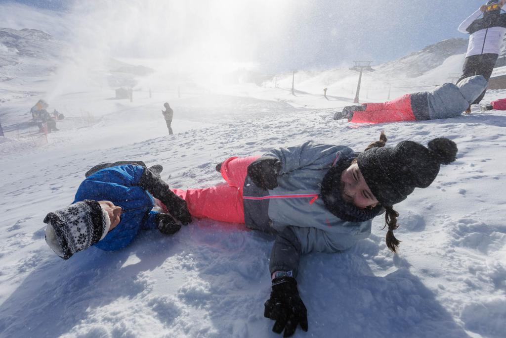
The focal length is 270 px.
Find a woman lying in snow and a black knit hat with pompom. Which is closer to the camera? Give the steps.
Woman lying in snow: pixel (419, 104), depth ≈ 244.2 cm
Black knit hat with pompom: pixel (403, 167), depth ≈ 78.9 cm
Comparison: 78.9 < 244.2
Closer to the camera: black knit hat with pompom
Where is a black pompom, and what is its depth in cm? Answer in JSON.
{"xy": [443, 150], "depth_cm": 74.9}
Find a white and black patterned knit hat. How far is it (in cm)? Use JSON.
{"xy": [76, 227], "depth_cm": 87.0}
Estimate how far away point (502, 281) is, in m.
0.776
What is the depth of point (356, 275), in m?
0.905
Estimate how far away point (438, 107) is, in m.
2.382
